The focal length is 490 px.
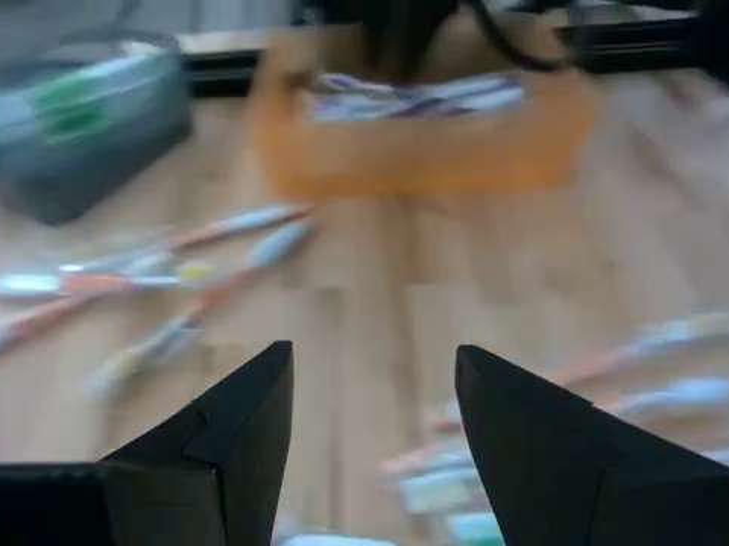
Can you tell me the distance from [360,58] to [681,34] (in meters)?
0.33

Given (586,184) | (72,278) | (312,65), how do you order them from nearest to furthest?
(72,278)
(586,184)
(312,65)

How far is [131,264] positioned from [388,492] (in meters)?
0.23

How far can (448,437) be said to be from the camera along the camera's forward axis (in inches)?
10.04

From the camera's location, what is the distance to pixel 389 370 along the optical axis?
286mm

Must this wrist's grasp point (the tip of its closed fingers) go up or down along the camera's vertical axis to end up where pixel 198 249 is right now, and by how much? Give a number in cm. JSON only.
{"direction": "up", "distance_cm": 3.7}

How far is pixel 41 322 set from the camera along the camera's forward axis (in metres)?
0.31

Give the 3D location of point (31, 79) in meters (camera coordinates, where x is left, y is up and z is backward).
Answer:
(0.289, 0.168, -0.405)

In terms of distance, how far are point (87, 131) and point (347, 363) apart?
29.7 cm

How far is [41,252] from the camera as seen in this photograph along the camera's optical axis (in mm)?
362

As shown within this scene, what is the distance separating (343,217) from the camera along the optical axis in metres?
0.38

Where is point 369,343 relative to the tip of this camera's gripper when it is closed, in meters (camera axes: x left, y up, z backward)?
(0.000, -0.023, -0.189)

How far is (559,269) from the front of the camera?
336mm

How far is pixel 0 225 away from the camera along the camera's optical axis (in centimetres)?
38.5

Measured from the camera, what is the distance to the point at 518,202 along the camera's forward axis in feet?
1.26

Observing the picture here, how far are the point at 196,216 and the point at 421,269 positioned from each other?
184mm

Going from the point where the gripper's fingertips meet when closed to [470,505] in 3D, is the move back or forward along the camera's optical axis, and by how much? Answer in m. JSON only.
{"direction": "forward", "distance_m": 0.118}

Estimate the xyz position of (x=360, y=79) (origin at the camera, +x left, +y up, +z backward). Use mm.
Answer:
(4, 187, -476)

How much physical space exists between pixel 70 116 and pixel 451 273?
338 mm

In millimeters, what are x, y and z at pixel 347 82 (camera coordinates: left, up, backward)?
(17, 178, -459)

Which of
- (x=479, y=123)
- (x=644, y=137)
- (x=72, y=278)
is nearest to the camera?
(x=72, y=278)

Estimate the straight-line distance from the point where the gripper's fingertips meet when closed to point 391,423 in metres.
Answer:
0.17

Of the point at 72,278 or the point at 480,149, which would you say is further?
the point at 480,149

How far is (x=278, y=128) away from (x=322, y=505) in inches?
9.87

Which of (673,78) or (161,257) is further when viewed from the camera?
(673,78)

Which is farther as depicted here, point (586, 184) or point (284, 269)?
point (586, 184)

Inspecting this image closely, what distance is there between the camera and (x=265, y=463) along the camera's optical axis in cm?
7.9
